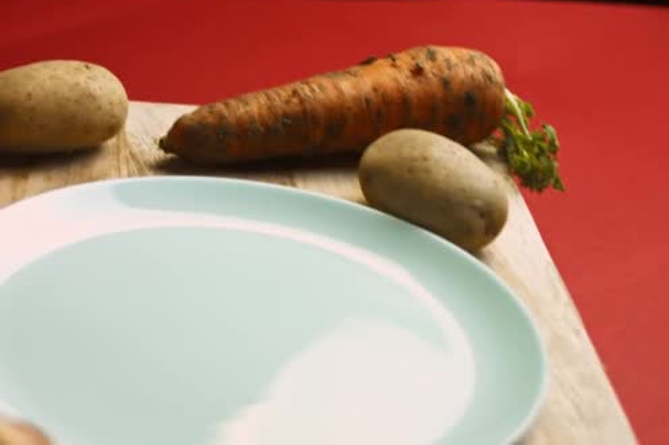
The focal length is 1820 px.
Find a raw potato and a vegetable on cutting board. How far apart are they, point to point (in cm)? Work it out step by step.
Raw potato: pixel (46, 108), depth ≈ 85.4 cm
Vegetable on cutting board: pixel (372, 113), depth ≈ 91.0 cm
Difference in the image plane ≈ 15.7 cm
Depth difference = 91.0 − 85.4 = 5.6 cm
Straight-line distance = √(difference in the image plane² + depth difference²) = √(15.7² + 5.6²) = 16.7 cm
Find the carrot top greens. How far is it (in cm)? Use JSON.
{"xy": [528, 146], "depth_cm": 91.8}
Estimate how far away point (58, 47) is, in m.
1.085
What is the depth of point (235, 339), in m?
0.740
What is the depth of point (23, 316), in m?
0.734
